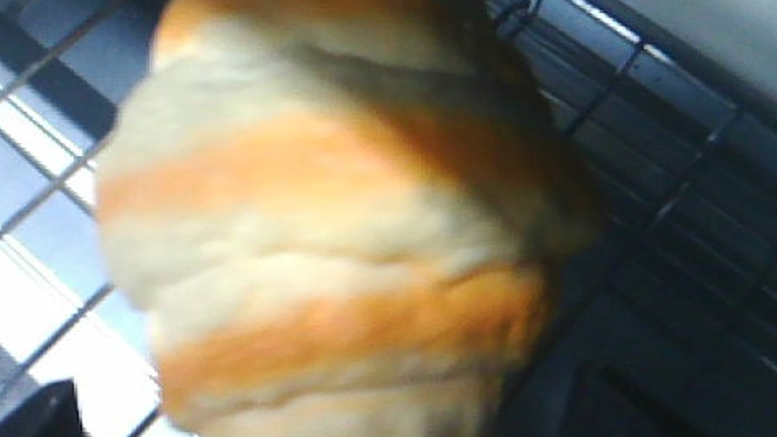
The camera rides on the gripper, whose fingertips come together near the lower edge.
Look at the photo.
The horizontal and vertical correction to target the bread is 1 millimeter to the left and 29 millimeters up.
